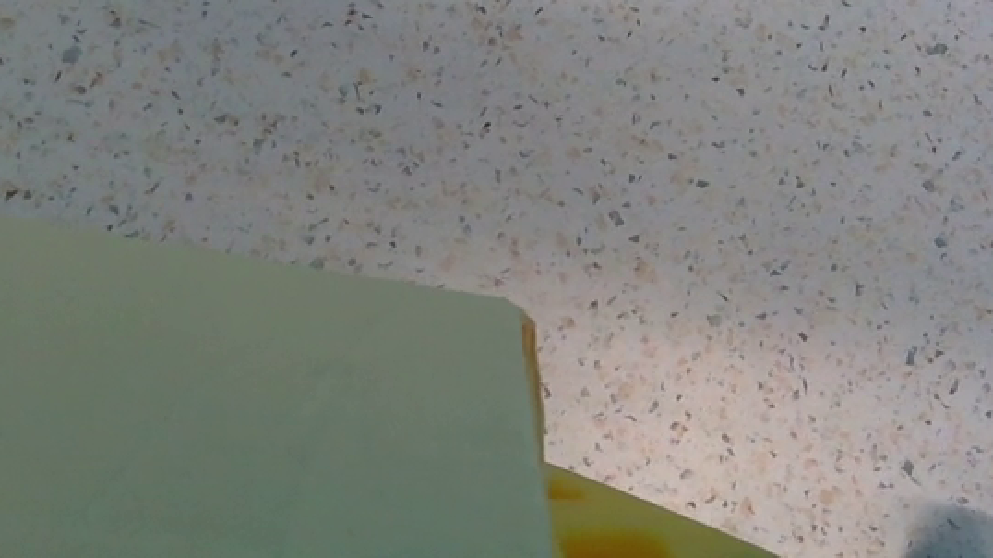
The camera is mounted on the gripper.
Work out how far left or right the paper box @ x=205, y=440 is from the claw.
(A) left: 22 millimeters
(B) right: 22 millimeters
A
